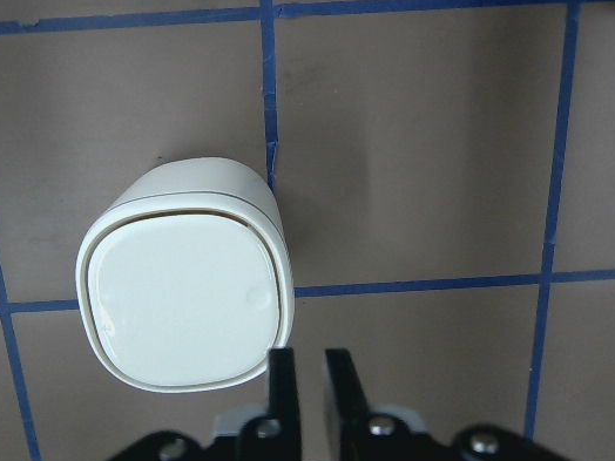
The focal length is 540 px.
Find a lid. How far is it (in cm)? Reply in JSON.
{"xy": [186, 314], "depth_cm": 32.2}
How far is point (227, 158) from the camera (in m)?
0.44
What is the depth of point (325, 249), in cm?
46.2
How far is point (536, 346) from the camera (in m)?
0.49
